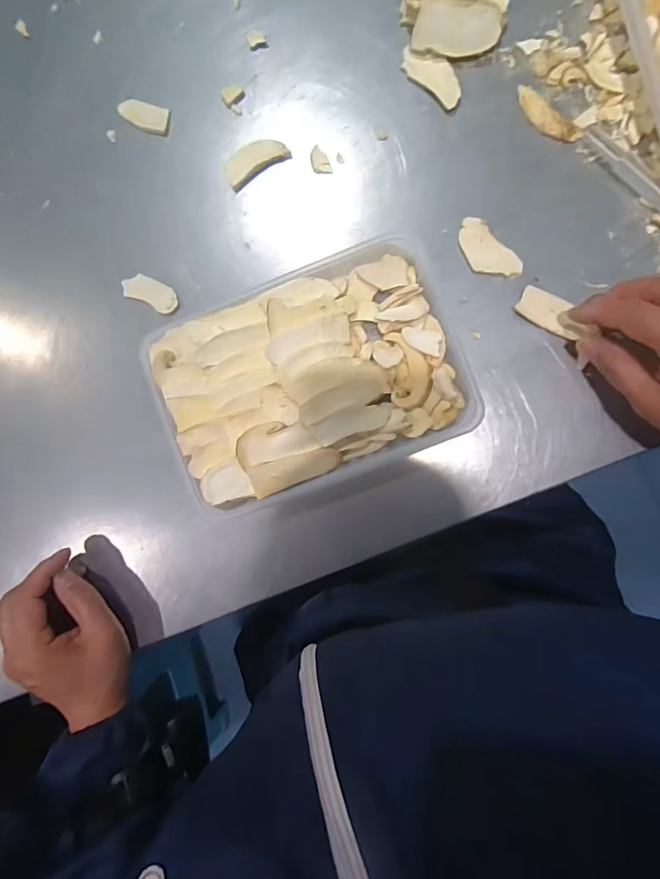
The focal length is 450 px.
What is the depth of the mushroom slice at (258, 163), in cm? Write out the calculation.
Edge pixels: (227, 181), (284, 144)
Actual span ≈ 5.5 cm
Span in the image = sqrt((284 - 227)^2 + (181 - 144)^2) = 68 px
Distance from the camera = focal length * actual span / span in the image = 450 * 5.5 / 68 = 36.4 cm
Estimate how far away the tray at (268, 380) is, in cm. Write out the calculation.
Edge pixels: (170, 432), (449, 326)
Actual span ≈ 23.2 cm
Span in the image = sqrt((449 - 170)^2 + (432 - 326)^2) = 298 px
Distance from the camera = focal length * actual span / span in the image = 450 * 23.2 / 298 = 35.0 cm
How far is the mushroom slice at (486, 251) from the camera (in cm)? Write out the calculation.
Edge pixels: (463, 220), (518, 276)
Actual span ≈ 6.1 cm
Span in the image = sqrt((518 - 463)^2 + (276 - 220)^2) = 78 px
Distance from the camera = focal length * actual span / span in the image = 450 * 6.1 / 78 = 35.2 cm
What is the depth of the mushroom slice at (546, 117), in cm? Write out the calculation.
Edge pixels: (517, 87), (577, 140)
Actual span ≈ 6.1 cm
Span in the image = sqrt((577 - 517)^2 + (140 - 87)^2) = 80 px
Distance from the camera = focal length * actual span / span in the image = 450 * 6.1 / 80 = 34.3 cm
